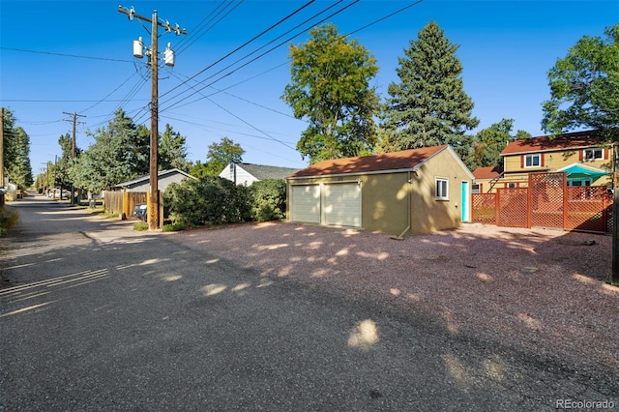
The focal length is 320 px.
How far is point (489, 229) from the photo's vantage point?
13227 mm

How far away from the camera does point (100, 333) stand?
3.60 m

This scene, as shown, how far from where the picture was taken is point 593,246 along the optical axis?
8680 mm

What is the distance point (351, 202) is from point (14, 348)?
1182cm

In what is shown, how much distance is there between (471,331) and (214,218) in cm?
1345

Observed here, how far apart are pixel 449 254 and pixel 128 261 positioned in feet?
25.9

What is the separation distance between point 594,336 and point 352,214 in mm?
10478

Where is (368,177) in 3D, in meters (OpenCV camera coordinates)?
(2.43, -1.18, 13.21)

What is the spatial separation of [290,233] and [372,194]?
3713 mm

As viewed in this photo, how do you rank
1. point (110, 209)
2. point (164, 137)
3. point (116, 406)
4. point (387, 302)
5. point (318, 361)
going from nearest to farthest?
point (116, 406)
point (318, 361)
point (387, 302)
point (110, 209)
point (164, 137)

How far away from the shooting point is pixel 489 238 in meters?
10.8

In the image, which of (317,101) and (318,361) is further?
(317,101)

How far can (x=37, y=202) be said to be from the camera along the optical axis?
46812 millimetres

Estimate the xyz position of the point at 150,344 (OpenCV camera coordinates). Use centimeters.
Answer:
(-166, 145, 332)

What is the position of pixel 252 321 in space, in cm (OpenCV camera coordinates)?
(-70, 144, 395)

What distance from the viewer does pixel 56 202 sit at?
48.7 meters

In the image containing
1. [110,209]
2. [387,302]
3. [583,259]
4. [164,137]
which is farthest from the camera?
[164,137]

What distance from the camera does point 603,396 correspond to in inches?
97.4

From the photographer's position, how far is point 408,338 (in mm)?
3521

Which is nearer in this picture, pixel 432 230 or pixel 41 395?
pixel 41 395

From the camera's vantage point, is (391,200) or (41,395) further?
(391,200)

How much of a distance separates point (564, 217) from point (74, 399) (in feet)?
49.4

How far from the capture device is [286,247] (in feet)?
31.4
